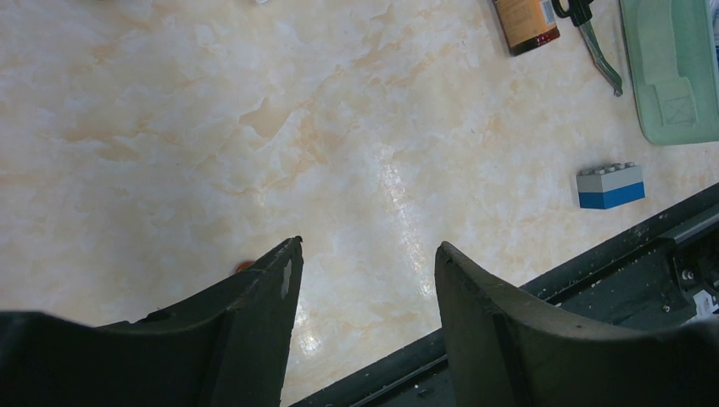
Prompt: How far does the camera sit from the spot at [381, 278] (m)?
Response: I'd say 0.347 m.

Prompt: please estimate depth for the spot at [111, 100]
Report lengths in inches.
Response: 10.7 in from the camera.

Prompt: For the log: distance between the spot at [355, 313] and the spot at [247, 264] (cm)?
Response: Around 10.9 cm.

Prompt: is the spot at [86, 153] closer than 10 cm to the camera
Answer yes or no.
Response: No

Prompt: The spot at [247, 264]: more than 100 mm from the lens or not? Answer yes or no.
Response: Yes

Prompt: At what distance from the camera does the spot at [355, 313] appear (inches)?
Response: I'd estimate 13.4 in.

